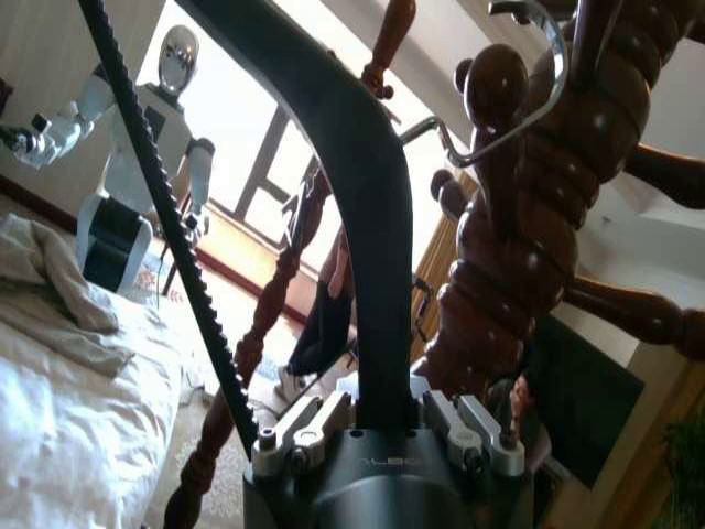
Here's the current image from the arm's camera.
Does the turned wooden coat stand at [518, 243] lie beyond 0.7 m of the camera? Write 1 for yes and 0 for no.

0

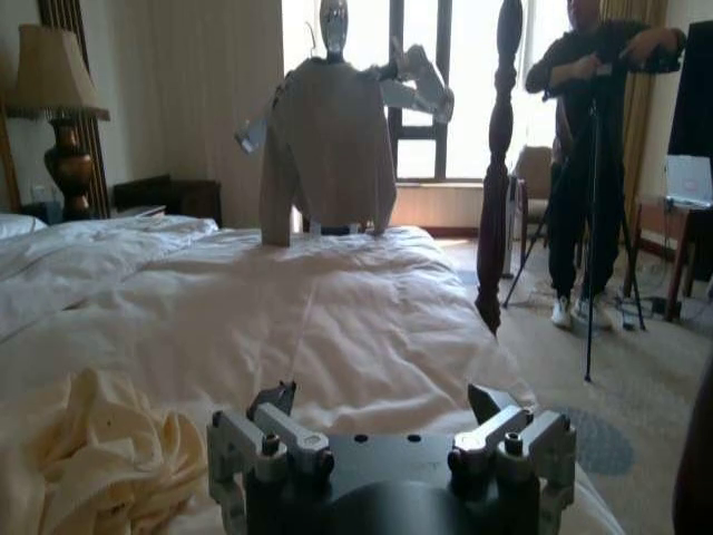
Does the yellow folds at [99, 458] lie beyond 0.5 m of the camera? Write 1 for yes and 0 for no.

0

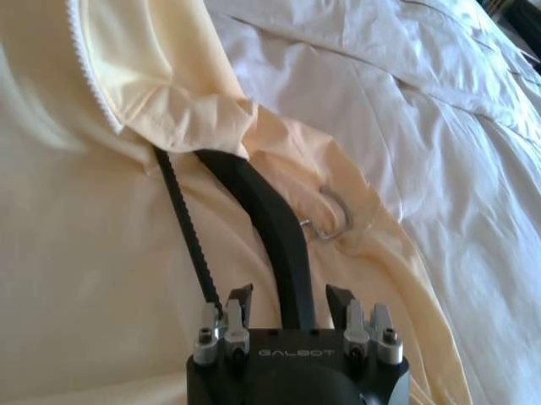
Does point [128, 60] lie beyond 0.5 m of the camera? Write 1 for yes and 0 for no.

0

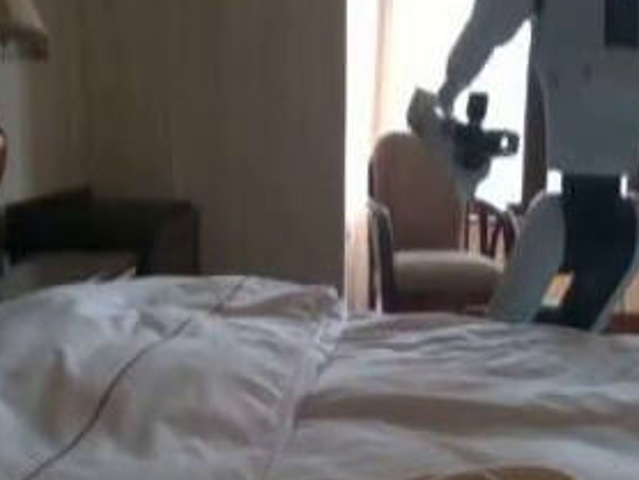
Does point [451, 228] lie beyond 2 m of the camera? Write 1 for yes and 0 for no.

1

